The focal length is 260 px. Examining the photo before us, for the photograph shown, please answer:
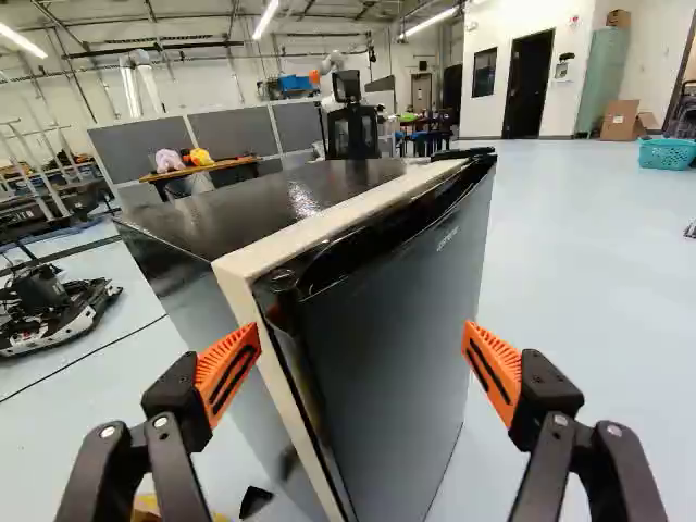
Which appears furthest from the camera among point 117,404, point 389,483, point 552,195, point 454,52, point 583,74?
point 454,52

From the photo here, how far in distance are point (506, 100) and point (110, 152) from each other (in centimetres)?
738.6

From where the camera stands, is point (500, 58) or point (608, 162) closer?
point (608, 162)

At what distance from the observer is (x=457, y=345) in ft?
1.607

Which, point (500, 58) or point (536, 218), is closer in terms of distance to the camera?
point (536, 218)

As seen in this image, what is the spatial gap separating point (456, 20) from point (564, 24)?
3221mm

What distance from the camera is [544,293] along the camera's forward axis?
1.279m

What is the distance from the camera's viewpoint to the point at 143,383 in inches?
43.15

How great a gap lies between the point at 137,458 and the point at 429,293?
0.270 metres

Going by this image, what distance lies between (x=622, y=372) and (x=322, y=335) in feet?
3.909

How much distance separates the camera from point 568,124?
5.142 metres

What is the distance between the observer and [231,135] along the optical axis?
8.796 feet

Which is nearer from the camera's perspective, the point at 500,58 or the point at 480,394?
the point at 480,394

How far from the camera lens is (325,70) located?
335.3 cm

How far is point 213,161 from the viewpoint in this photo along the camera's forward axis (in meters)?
2.657

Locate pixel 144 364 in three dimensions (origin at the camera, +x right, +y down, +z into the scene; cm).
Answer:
(-100.1, 43.7, 119.0)

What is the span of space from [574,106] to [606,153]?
1.794m

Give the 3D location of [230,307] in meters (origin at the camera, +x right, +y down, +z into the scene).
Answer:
(-0.100, 0.028, 0.201)

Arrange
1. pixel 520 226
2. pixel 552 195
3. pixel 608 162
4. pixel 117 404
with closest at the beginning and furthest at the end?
pixel 117 404 < pixel 520 226 < pixel 552 195 < pixel 608 162

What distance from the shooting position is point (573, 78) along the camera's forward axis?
15.840 feet

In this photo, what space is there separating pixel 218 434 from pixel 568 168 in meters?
4.615

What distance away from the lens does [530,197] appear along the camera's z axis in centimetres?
259.4

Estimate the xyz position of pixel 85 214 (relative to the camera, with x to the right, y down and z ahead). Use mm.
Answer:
(-4247, -876, 3918)
